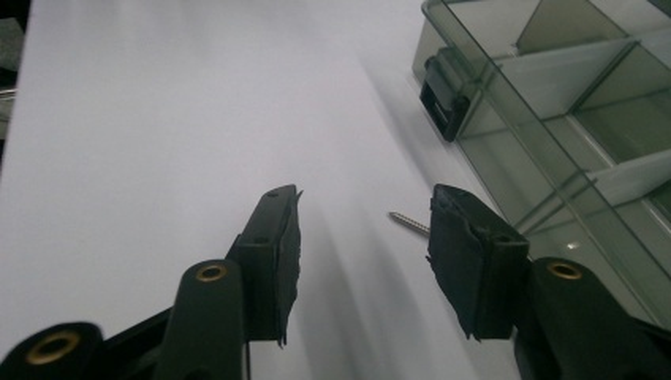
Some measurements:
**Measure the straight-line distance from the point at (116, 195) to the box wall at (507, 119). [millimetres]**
145 millimetres

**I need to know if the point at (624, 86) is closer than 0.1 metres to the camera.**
no

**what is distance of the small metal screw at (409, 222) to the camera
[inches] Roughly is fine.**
5 inches

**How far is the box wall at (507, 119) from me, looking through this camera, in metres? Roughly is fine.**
0.11 metres

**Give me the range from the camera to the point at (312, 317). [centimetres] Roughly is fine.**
11 centimetres

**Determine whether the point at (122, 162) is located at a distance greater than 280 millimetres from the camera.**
no

